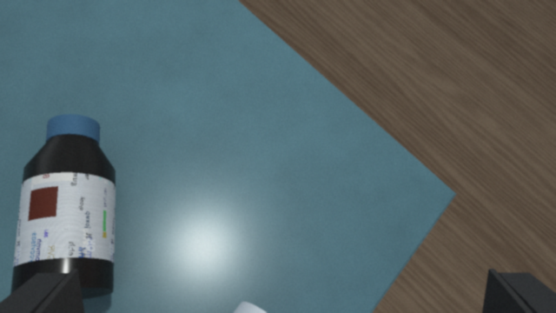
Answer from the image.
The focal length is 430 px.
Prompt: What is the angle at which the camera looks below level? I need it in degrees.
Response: 63

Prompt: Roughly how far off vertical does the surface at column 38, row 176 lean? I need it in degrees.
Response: 61

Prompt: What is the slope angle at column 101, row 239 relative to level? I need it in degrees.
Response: 53

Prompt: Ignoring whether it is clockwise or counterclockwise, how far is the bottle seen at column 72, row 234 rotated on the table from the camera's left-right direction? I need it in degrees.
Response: 83

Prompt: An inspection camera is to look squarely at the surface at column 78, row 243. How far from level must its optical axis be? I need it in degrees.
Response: 66

